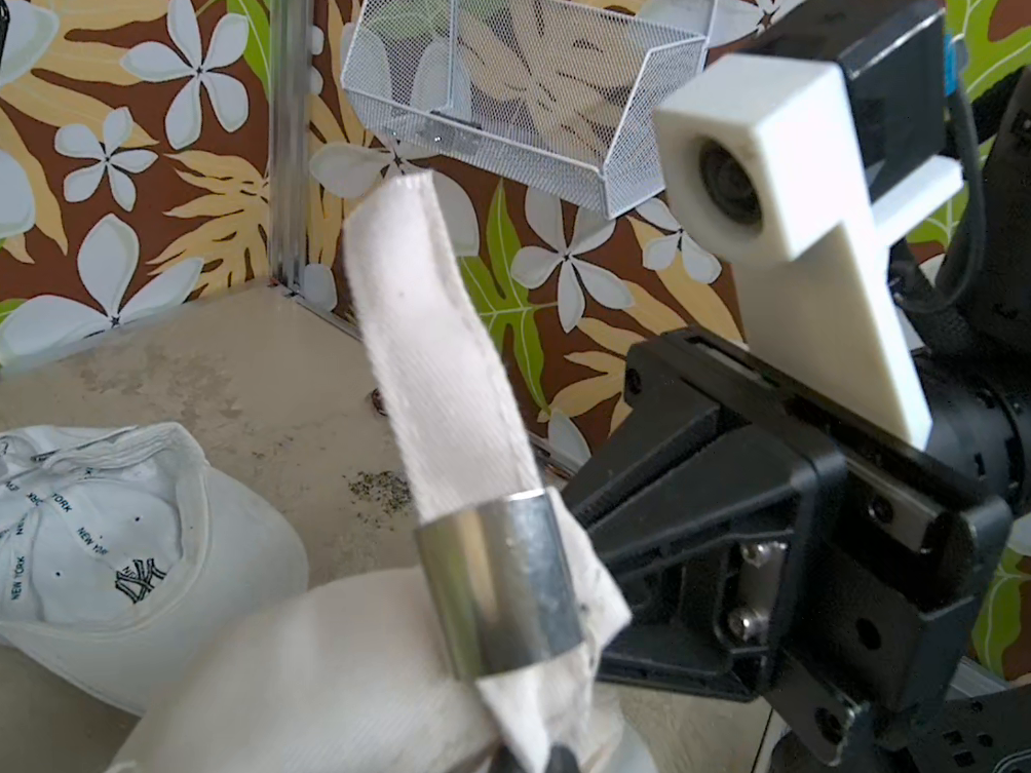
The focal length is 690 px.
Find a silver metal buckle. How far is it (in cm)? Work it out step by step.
Location: (497, 587)
Edge pixels: (434, 604), (569, 568)
Apparent size = √((569 - 434)² + (604 - 568)²) = 140 px
Actual size ≈ 1.8 cm
Depth = focal length × actual size / apparent size = 690 × 1.8 / 140 = 8.9 cm
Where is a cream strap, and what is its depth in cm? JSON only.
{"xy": [445, 357], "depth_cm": 8.9}
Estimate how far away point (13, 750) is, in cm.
40.4
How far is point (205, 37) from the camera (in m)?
0.705
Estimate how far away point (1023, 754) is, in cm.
33.8
